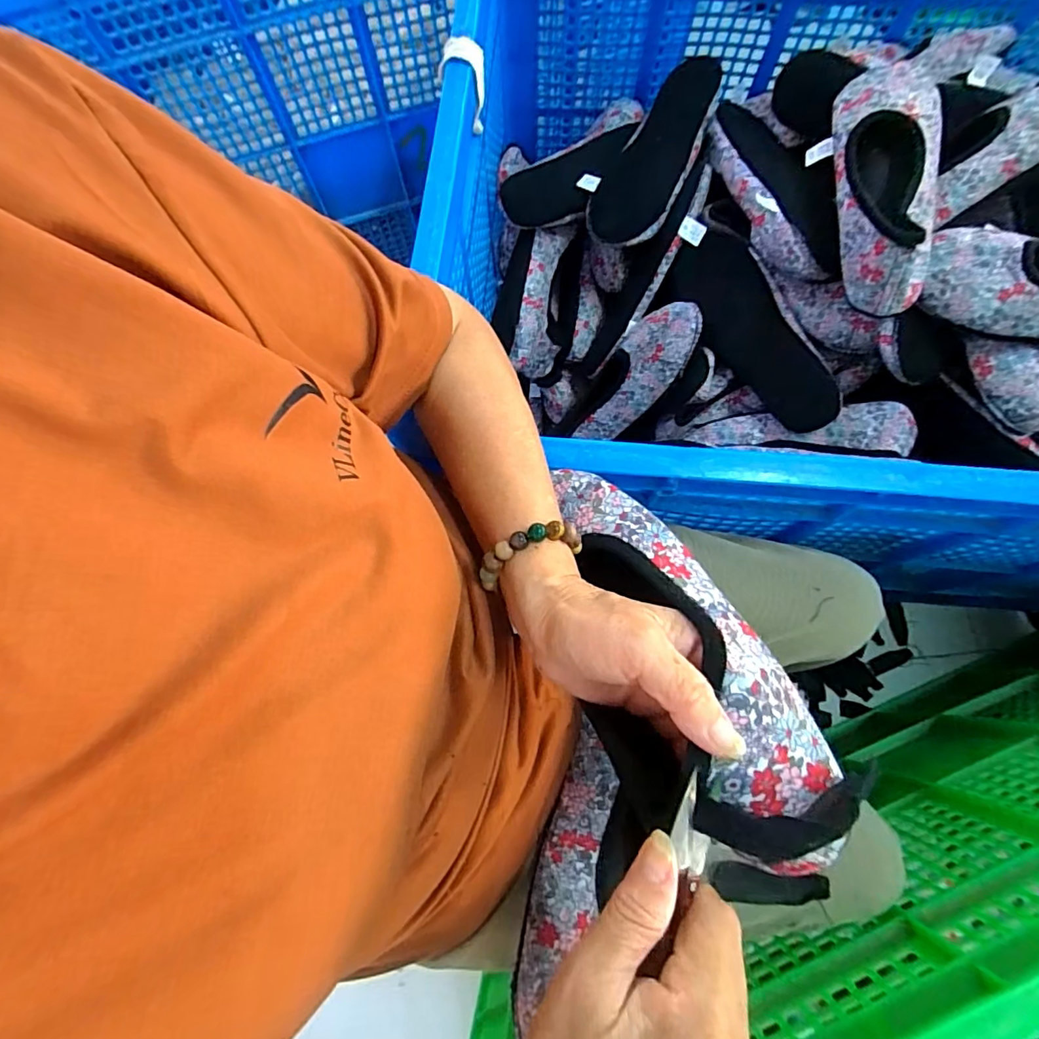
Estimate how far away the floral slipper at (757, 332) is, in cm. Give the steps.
Edges: (675, 258), (841, 407)
Real span parallel to the image plane ~ 26.8 cm
Span in pixels = sqrt((841 - 675)**2 + (407 - 258)**2) = 223 px
Focal length ~ 520 px
Depth = focal length * real span / span in pixels = 520 * 26.8 / 223 = 62.5 cm
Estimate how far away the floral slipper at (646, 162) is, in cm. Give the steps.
Edges: (716, 59), (605, 243)
Real span parallel to the image plane ~ 26.8 cm
Span in pixels = sqrt((716 - 605)**2 + (243 - 59)**2) = 215 px
Depth = focal length * real span / span in pixels = 520 * 26.8 / 215 = 64.8 cm
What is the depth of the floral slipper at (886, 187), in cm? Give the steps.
Edges: (886, 64), (886, 317)
Real span parallel to the image plane ~ 24.7 cm
Span in pixels = 317 - 64 = 253 px
Depth = focal length * real span / span in pixels = 520 * 24.7 / 253 = 50.8 cm
